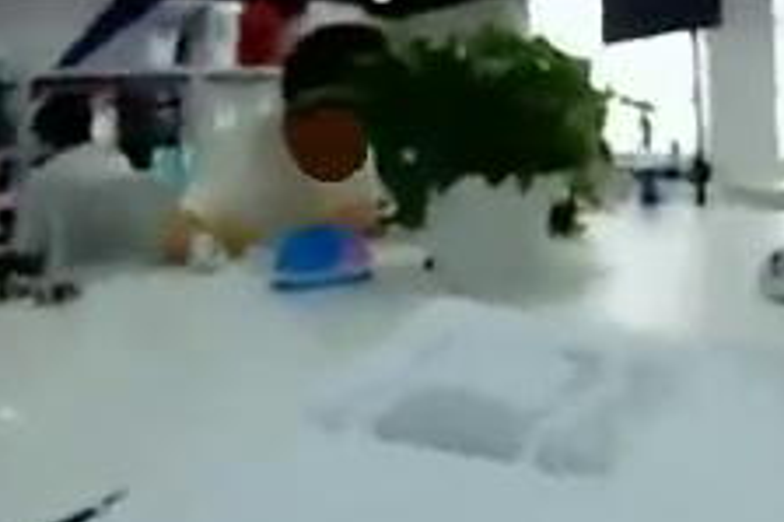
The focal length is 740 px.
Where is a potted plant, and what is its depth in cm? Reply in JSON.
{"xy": [484, 124], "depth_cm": 76.1}
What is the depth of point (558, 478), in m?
0.331
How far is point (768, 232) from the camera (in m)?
1.326
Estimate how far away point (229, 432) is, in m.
0.413
